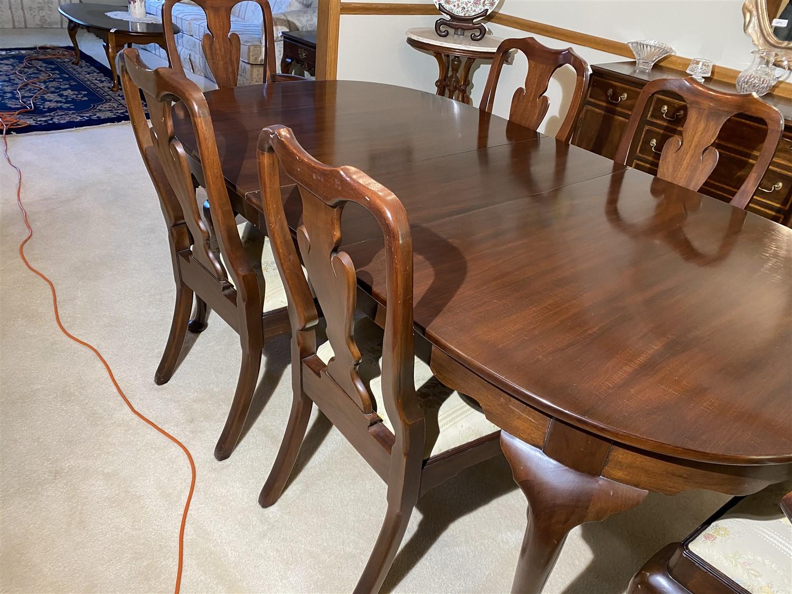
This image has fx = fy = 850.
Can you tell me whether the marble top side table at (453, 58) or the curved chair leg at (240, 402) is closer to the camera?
The curved chair leg is the nearer one.
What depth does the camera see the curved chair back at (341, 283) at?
It's about 1.58m away.
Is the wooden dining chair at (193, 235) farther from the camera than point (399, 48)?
Nope.
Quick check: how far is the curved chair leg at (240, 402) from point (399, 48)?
They're about 2.39m apart.
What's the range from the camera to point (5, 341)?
2.56m, roughly.
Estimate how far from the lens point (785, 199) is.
It's about 2.75m away.
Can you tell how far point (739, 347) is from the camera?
Roughly 1.65m from the viewpoint.
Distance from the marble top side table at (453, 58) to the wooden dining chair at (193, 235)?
approx 2.13m
